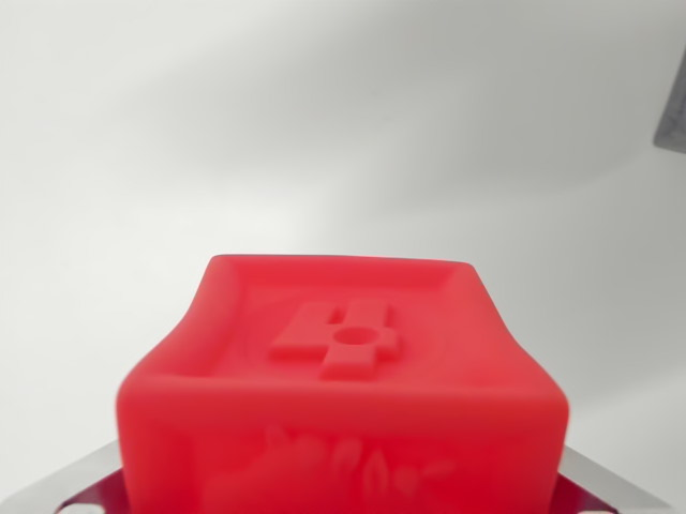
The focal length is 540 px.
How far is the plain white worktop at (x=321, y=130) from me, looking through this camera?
Depth: 22.6 centimeters.
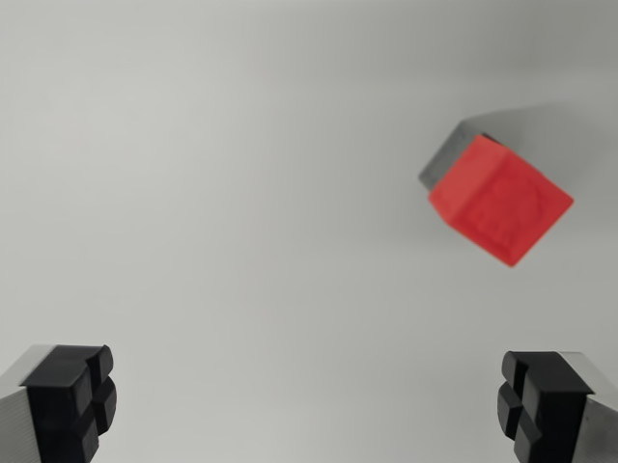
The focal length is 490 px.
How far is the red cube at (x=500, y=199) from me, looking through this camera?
Depth: 29.3 centimeters.
